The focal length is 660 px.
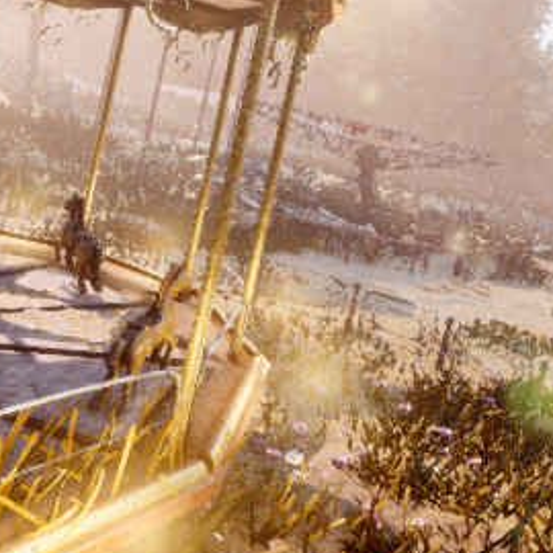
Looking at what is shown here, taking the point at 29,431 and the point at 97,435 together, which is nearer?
the point at 29,431

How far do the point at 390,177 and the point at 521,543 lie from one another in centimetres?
4801

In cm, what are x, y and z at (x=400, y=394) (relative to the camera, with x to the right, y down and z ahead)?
(197, 172, 1027)

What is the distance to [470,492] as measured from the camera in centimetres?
663

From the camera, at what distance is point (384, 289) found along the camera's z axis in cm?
1706

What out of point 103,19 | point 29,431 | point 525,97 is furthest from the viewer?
point 103,19

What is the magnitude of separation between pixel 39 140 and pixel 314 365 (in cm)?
2112

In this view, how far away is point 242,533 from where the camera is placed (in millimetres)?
6042

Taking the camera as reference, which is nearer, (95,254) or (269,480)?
(269,480)

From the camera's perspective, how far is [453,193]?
163ft

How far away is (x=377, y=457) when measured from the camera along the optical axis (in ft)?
26.3

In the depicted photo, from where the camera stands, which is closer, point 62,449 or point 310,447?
point 62,449

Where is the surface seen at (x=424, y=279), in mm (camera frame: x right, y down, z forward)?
(4569, 20, 19569)

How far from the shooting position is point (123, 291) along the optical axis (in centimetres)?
845

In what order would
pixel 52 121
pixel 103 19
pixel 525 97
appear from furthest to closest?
pixel 103 19 > pixel 525 97 > pixel 52 121

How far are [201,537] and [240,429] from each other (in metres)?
0.72

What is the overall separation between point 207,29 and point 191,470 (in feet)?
18.3

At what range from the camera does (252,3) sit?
21.0 ft

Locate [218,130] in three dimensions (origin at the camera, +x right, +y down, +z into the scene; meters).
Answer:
(-0.63, -1.77, 7.81)

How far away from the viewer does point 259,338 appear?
11.9 m

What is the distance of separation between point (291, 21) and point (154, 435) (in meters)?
4.16

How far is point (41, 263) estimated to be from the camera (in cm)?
893

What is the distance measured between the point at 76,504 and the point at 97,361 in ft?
8.71
